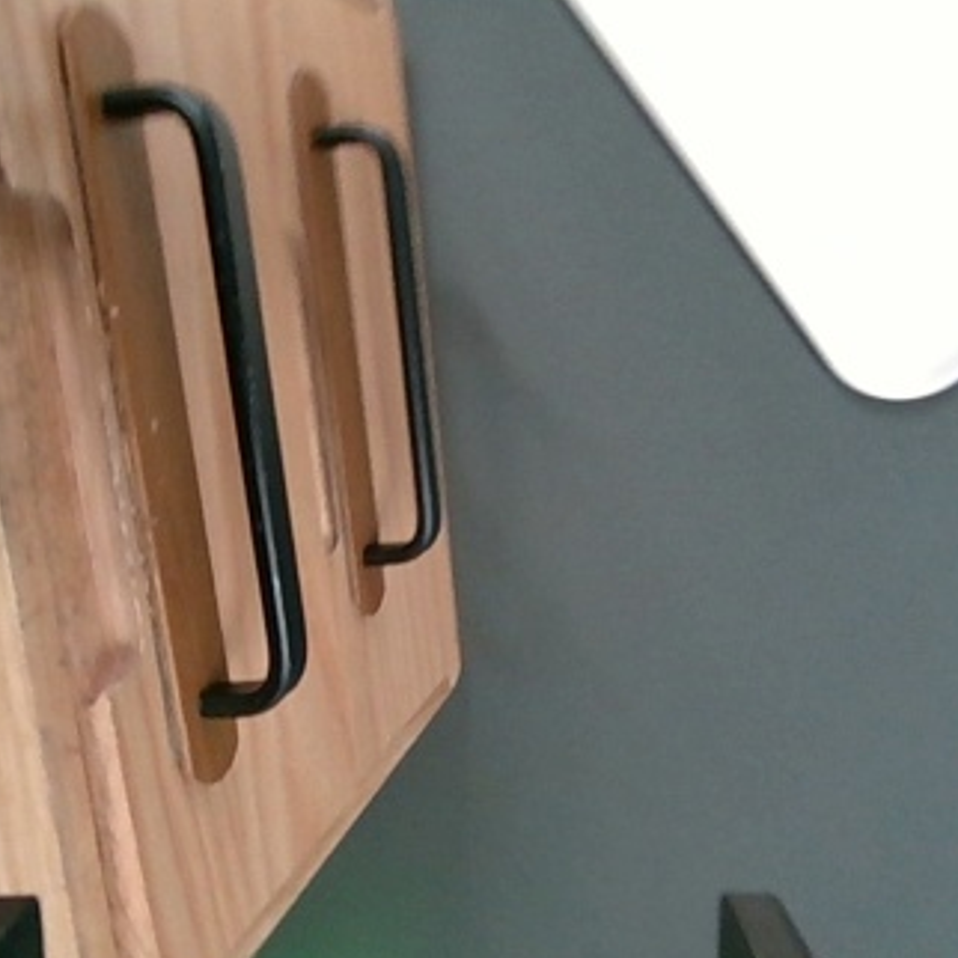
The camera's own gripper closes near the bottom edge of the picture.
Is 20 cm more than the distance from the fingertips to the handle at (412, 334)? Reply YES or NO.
NO
